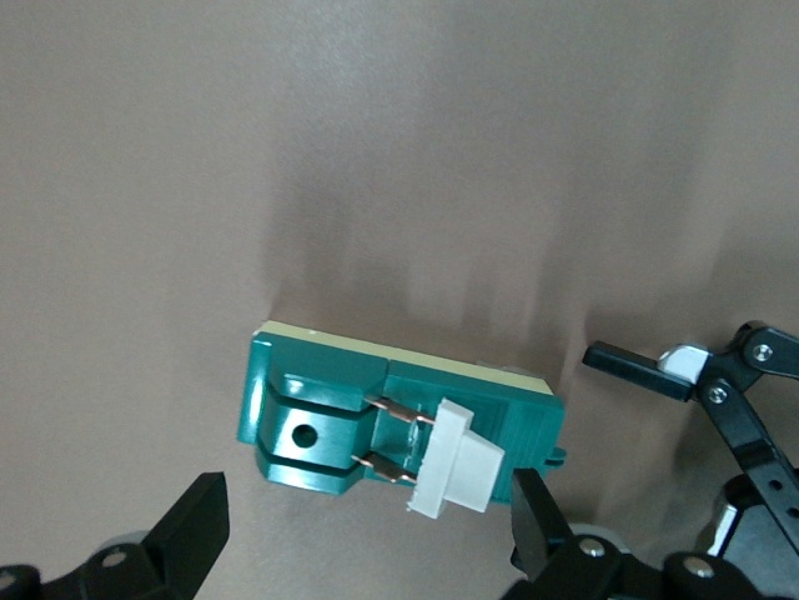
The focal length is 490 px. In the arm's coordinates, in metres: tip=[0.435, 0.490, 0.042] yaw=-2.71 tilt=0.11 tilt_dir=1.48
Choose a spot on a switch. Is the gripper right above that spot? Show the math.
Switch: pixel (375, 419)
Spot straight below the gripper: (371, 471)
Gap right in the image: about 0.001 m
Gap up in the image: about 0.018 m
Image right, in the arm's axes = (cos(yaw), sin(yaw)) = (cos(-2.71), sin(-2.71)) = (-0.908, -0.418)
Image up, in the arm's axes = (-sin(yaw), cos(yaw)) = (0.418, -0.908)
Move = gap right * image right + gap up * image up = 0.001 * (-0.908, -0.418) + 0.018 * (0.418, -0.908) = (0.007, -0.017) m
New position = tip + move = (0.435, 0.490) + (0.007, -0.017) = (0.442, 0.473) m
Length of the move = sqrt(0.007^2 + (-0.017)^2) = 0.018 m
Lined up (within 0.02 m)? 0.018 < 0.02, so yes
